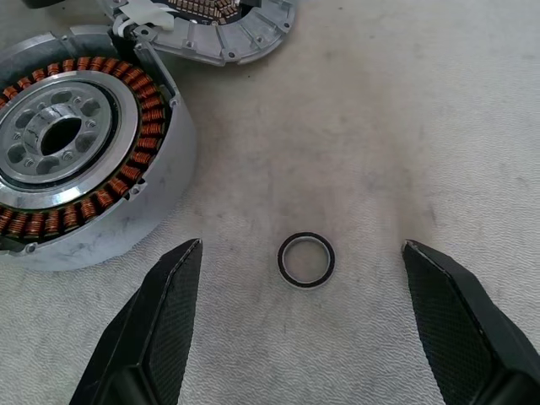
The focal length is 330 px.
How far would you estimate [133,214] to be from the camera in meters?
0.105

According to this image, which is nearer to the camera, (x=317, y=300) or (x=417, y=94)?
(x=317, y=300)

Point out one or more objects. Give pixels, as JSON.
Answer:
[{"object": "small dark ring", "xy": [305, 260]}]

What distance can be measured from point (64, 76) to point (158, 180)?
0.065 meters

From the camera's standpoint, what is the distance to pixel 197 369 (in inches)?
4.09

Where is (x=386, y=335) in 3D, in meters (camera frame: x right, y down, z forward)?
(0.038, 0.041, 0.102)

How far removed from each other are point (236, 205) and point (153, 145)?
36mm

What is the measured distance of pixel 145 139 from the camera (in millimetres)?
113

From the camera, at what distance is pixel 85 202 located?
4.16 inches

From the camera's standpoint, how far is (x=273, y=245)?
118 millimetres

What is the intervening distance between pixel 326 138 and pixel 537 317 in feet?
0.291

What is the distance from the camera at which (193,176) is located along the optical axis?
0.430 ft

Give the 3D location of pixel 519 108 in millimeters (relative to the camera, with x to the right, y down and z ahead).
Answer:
(99, -36, 128)

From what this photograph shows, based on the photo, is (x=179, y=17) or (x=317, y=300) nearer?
(x=317, y=300)

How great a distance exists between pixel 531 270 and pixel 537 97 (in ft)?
0.235

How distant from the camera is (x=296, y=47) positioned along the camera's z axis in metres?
0.153

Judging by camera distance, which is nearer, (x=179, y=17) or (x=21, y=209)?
(x=21, y=209)

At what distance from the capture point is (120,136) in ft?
0.372
